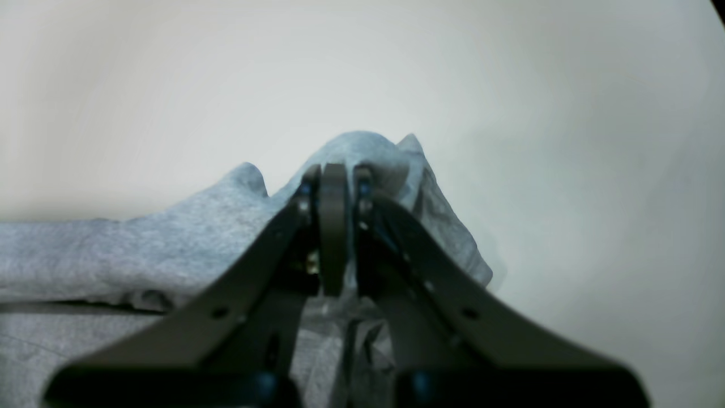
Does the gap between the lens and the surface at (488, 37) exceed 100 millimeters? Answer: Yes.
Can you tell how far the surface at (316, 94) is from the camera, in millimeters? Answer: About 286 millimeters.
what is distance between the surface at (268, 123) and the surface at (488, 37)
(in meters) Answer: About 0.215 meters.
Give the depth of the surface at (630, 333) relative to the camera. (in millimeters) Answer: About 216 millimeters.
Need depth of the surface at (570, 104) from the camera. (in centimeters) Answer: About 25.9 centimeters.
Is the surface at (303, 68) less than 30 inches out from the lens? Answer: Yes.
